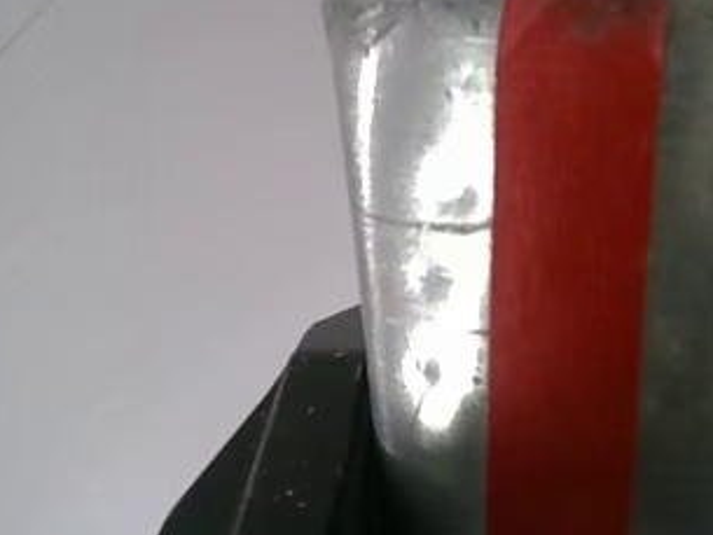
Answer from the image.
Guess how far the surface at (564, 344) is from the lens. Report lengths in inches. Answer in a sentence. From where the picture was taken, the surface at (564, 344) is about 2.2 inches away.
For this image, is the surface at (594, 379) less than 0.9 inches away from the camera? No.
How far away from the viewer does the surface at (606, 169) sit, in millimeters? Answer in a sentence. The camera sees the surface at (606, 169) at a depth of 55 millimeters.
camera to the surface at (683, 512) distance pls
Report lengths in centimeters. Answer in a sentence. From the lens, the surface at (683, 512) is about 5.9 centimeters away.
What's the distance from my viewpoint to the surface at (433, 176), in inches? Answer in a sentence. The surface at (433, 176) sits 2.4 inches from the camera.
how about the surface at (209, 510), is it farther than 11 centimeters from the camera No.
